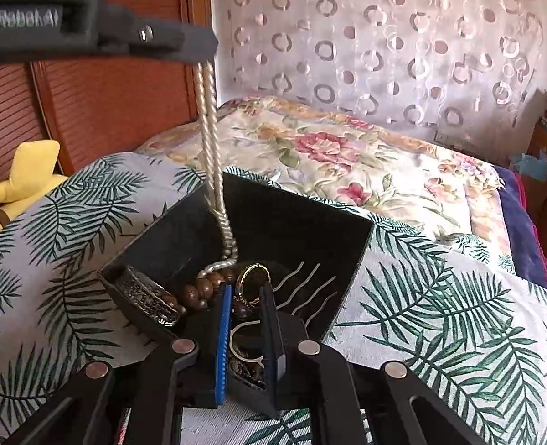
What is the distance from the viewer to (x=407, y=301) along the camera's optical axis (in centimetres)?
19.7

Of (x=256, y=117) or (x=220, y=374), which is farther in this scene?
(x=256, y=117)

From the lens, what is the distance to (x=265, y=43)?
5.772 ft

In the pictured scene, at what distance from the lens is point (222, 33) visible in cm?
181.3

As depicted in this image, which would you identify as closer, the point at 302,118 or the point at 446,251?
the point at 446,251

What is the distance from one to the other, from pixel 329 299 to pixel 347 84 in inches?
75.12

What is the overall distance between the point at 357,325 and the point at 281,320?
0.110m

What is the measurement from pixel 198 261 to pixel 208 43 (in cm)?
16.0

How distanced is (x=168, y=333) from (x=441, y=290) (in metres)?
0.210

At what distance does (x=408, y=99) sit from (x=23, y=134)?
2046mm

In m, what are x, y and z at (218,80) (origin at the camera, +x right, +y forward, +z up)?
(-0.437, 2.089, 1.184)

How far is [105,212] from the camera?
0.883 ft

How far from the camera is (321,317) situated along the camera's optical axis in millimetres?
173

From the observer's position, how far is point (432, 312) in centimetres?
18.7

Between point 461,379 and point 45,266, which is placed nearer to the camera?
point 461,379

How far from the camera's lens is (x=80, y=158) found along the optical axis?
766mm

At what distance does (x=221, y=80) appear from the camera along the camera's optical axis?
2073mm

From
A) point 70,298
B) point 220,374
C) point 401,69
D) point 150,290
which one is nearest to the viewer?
point 220,374

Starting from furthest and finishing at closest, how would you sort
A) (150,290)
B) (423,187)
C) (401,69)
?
(401,69) → (423,187) → (150,290)

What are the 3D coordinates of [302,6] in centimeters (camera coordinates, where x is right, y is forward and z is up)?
(24.2, 148.8, 145.7)

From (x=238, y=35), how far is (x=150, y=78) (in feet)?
4.000

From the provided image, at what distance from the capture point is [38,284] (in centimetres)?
18.9

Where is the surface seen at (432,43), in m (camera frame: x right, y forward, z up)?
(1.043, 1.294, 1.116)
